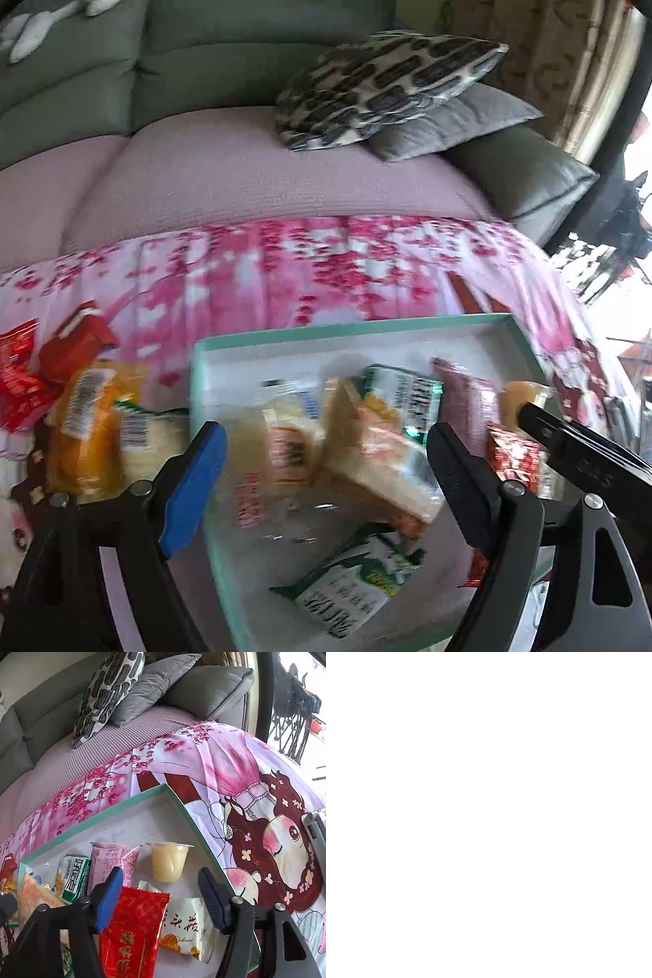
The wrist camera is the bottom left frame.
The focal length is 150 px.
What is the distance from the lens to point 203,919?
0.11 m

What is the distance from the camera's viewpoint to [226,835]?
0.551 ft

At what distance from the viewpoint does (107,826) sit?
0.670 feet

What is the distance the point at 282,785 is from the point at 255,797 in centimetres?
6.7

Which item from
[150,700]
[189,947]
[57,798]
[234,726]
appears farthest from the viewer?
[234,726]

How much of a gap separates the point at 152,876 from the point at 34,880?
148mm

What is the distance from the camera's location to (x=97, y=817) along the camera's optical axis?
0.19 m

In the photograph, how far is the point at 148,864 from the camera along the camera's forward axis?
6.52 inches

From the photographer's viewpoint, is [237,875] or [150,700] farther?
[150,700]

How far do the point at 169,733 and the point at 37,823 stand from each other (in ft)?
1.24

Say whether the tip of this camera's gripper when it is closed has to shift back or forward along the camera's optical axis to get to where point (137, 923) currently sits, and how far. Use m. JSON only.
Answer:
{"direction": "back", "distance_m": 0.024}

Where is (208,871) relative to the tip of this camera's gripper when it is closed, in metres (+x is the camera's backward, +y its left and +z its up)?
(0.026, -0.034, 0.009)

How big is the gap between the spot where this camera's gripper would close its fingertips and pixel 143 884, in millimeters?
30

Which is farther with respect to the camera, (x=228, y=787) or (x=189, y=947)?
(x=228, y=787)

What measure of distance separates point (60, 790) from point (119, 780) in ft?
0.60

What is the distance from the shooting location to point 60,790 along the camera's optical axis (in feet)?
1.05

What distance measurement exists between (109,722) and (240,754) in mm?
417

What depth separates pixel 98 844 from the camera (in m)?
0.17

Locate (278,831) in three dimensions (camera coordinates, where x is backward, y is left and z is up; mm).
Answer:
(-152, -143, -17)

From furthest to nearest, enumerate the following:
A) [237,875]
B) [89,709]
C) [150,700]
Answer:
1. [150,700]
2. [89,709]
3. [237,875]

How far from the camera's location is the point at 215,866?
13.2 centimetres

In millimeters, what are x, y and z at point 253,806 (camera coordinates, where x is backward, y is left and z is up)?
(-181, -120, 14)

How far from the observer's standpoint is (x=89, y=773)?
0.32m

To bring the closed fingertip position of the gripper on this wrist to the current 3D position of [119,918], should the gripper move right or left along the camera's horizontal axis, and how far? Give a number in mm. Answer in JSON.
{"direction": "left", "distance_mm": 35}

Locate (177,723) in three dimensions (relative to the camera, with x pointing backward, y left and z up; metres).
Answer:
(-0.387, -0.043, 0.264)

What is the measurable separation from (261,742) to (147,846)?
0.33 metres
